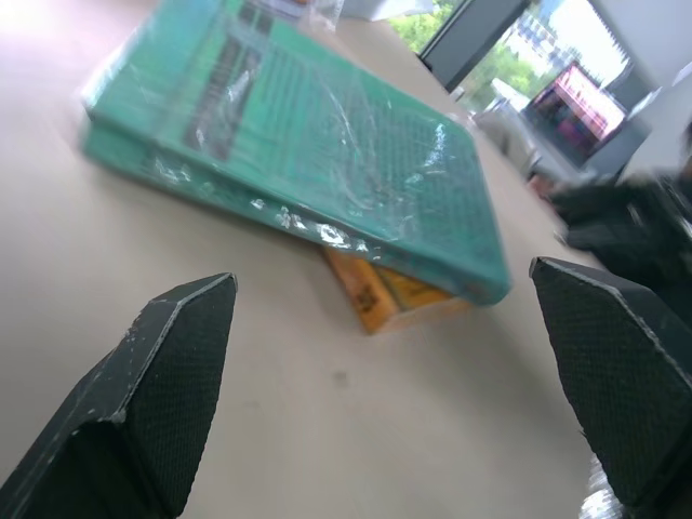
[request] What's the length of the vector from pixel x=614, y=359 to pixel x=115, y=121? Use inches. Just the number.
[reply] 7.8
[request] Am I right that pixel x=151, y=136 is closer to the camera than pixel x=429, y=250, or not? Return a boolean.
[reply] True
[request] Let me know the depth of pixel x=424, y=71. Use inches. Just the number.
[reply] 32.2
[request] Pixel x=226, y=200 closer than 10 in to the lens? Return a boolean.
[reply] True
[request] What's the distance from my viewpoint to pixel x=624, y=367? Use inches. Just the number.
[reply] 2.7
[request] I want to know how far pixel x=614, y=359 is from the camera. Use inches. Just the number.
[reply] 2.8
